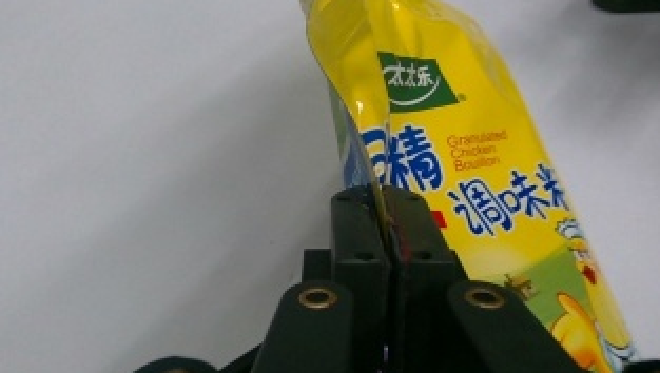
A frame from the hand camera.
Q1. Work out how far the pouch at pixel (473, 156) is from the camera's viewpoint.
A1. It's 139 mm away.

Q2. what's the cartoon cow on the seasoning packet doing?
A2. It's a cartoon chicken, not a cow.

Q3. If I'm looking through this camera, how far away is the point at (486, 154)?
A3. Its depth is about 141 mm.

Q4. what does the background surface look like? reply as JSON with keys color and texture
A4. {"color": "white-grey", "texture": "smooth, plain"}

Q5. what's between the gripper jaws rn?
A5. the edge of a yellow seasoning packet

